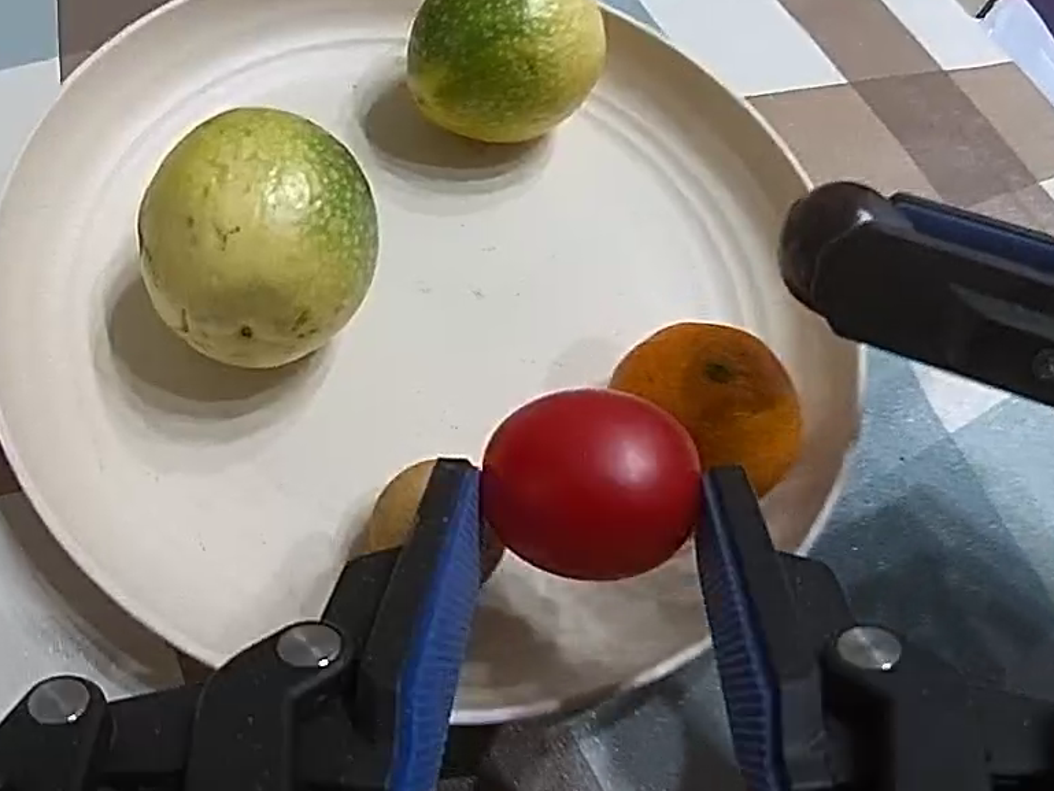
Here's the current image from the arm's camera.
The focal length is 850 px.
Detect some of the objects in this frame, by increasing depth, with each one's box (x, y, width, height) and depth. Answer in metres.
- yellow green round fruit: [137, 108, 241, 261], 0.136 m
- small brown potato: [360, 458, 144, 119], 0.141 m

